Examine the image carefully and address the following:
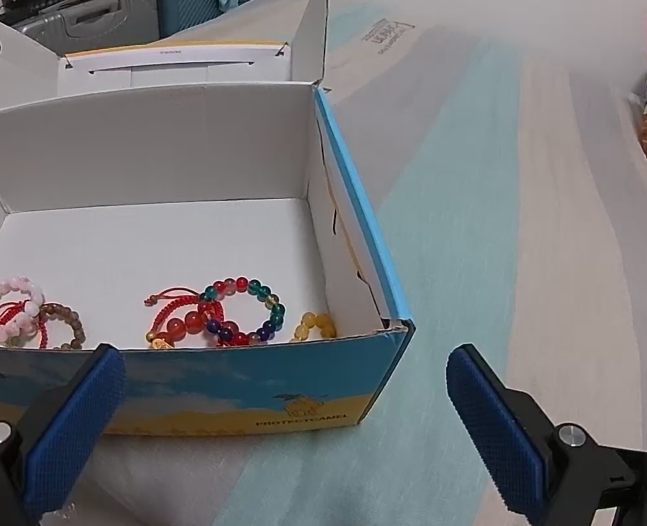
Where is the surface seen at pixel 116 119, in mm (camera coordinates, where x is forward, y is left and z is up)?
(288, 174, 120)

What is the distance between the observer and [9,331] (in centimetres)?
23.7

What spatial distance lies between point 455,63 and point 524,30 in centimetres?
39.4

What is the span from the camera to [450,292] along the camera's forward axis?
0.32 meters

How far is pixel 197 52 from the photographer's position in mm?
475

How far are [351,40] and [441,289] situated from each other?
0.81m

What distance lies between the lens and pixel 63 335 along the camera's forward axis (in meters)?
0.25

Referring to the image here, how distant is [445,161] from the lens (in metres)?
0.49

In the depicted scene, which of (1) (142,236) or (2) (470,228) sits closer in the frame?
(1) (142,236)

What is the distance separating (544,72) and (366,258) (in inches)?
41.35

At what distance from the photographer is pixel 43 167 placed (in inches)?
11.87

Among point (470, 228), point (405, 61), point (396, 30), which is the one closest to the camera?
point (470, 228)

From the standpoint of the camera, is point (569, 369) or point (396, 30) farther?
point (396, 30)

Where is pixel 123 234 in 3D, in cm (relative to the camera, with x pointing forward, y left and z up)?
(32.9, 18.1, 2.5)

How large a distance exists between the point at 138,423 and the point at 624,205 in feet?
2.22

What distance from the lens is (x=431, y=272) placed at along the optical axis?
33.6 centimetres

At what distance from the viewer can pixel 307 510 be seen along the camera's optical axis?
0.20m

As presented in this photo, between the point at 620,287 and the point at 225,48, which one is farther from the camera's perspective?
the point at 225,48

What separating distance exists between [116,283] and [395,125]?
1.438ft

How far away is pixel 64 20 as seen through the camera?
622 mm

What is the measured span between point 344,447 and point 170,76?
49.6 centimetres

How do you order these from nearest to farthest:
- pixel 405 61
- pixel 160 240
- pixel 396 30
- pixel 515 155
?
pixel 160 240 → pixel 515 155 → pixel 405 61 → pixel 396 30

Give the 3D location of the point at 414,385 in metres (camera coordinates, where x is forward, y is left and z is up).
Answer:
(0.261, -0.063, -0.084)
